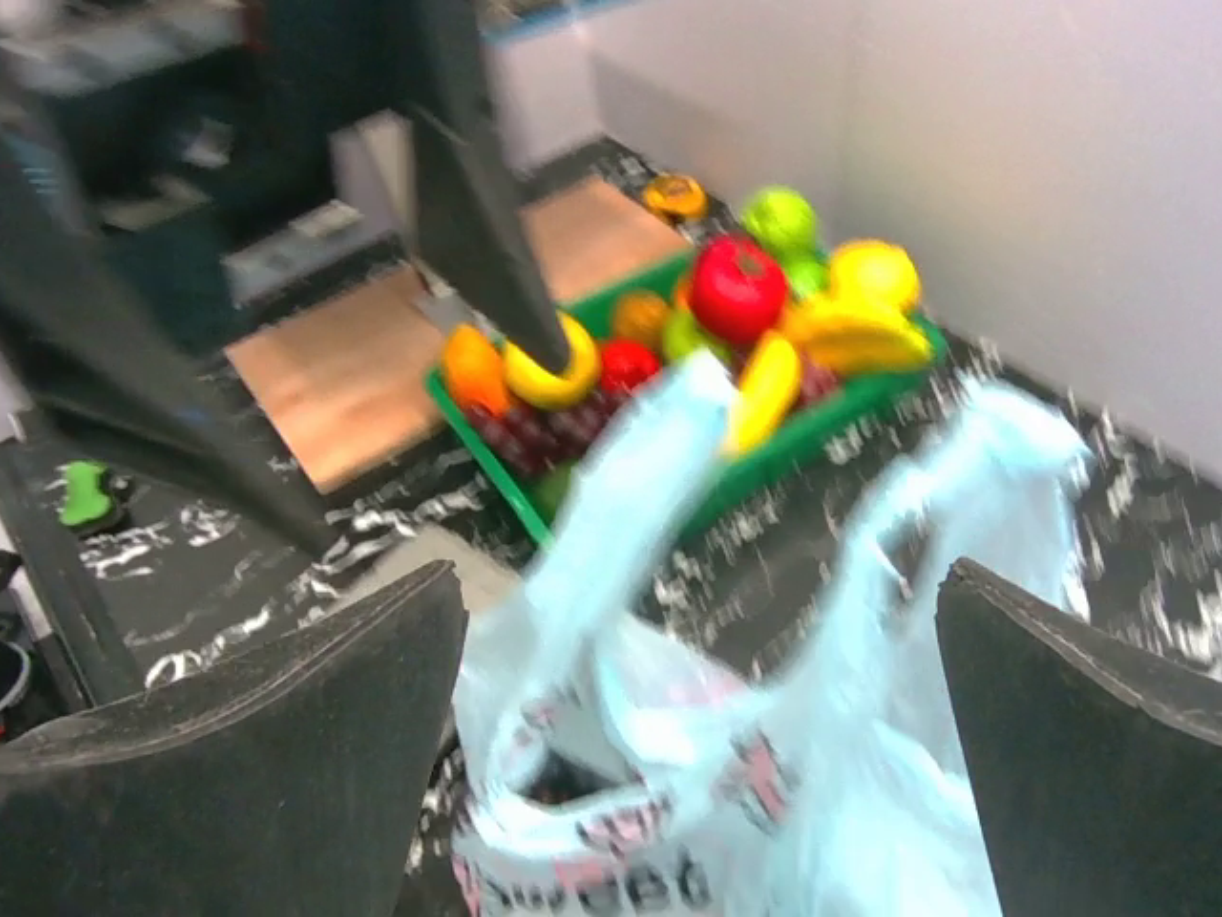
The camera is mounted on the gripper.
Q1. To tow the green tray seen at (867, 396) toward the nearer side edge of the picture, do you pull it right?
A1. Yes.

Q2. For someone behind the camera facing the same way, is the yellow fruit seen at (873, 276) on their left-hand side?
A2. No.

